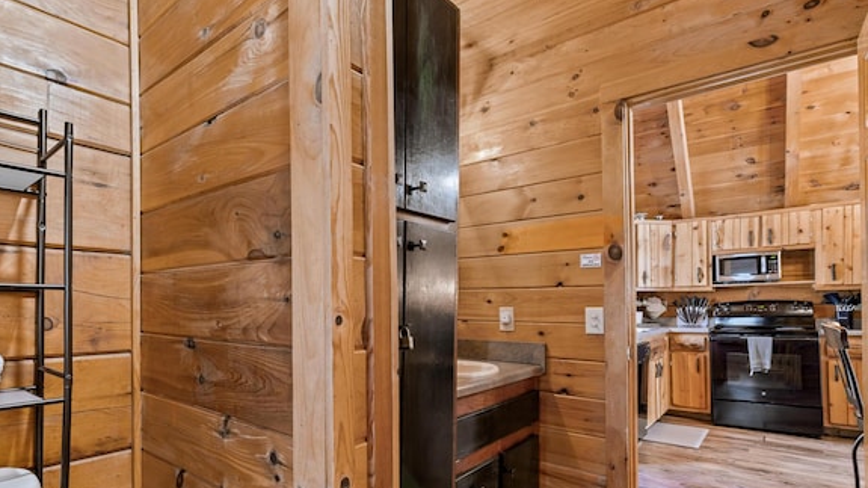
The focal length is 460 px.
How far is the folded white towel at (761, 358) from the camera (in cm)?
427.7
